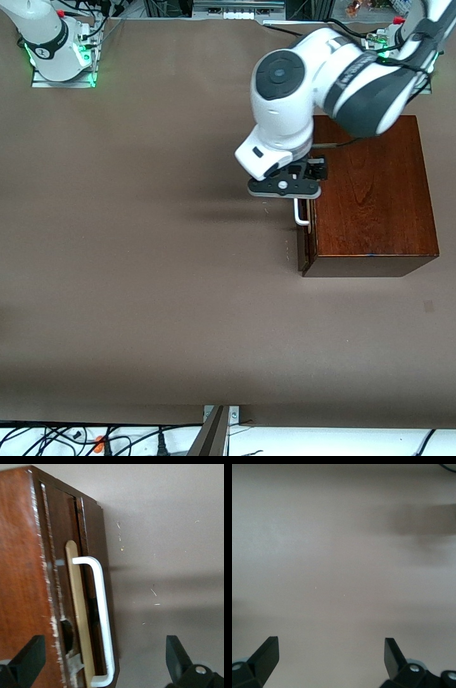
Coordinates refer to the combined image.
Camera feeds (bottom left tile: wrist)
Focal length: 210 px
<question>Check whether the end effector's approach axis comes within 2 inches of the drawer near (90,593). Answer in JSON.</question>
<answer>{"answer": true}</answer>
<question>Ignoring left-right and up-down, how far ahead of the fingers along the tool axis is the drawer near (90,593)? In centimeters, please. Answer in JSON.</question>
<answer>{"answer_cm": 9.6}</answer>
